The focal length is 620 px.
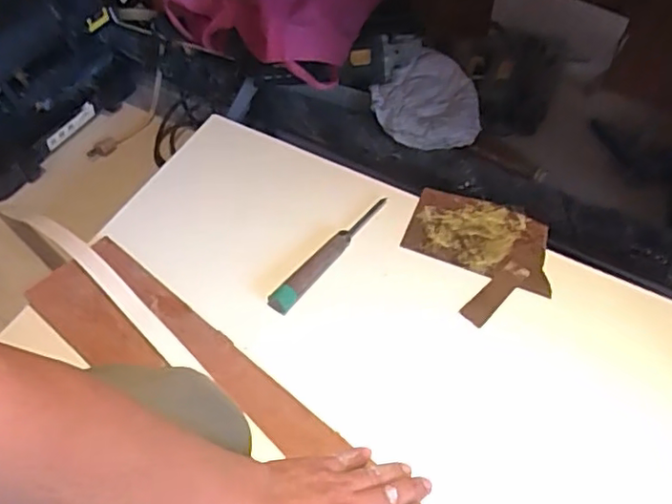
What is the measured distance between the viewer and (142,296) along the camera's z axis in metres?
0.68

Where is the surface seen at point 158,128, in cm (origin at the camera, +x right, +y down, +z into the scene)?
(-29.2, -20.4, 102.1)

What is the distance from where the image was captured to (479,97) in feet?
3.24

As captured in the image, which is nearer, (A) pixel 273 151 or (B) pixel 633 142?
(A) pixel 273 151

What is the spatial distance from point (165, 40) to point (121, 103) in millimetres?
141

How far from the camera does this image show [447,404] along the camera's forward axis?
848 millimetres

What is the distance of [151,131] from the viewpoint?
1015 millimetres

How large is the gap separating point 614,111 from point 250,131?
60.3 cm

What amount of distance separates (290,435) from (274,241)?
0.785 ft

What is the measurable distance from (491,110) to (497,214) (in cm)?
28.0

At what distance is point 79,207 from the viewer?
3.106ft

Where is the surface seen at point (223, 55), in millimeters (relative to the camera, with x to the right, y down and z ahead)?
(-177, -309, 974)

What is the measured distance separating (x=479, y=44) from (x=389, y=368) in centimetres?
62.5

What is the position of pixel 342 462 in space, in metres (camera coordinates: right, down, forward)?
(0.005, 0.179, 0.526)

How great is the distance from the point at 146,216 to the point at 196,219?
0.200 feet

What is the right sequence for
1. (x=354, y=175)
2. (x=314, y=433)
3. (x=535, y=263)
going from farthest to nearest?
1. (x=354, y=175)
2. (x=535, y=263)
3. (x=314, y=433)

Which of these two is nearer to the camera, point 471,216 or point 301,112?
point 471,216

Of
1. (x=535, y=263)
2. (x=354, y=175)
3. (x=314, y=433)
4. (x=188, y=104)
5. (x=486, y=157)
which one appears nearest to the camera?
(x=314, y=433)

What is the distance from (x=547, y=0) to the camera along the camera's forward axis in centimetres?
99.1

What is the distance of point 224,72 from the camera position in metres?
1.01

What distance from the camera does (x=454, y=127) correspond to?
0.93 m

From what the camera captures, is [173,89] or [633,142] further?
[173,89]

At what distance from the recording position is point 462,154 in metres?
0.92
